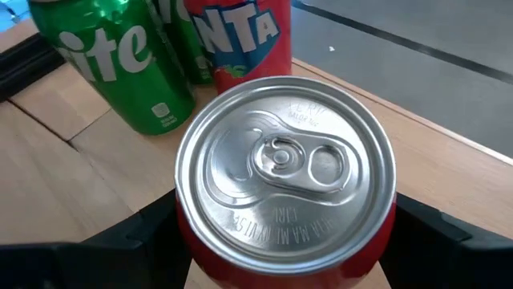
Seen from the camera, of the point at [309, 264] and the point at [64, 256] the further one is the point at [309, 264].
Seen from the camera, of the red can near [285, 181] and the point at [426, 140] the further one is the point at [426, 140].
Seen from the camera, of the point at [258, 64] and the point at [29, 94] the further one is the point at [29, 94].
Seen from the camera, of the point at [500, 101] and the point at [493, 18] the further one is the point at [493, 18].
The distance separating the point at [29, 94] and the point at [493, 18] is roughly 2133mm.
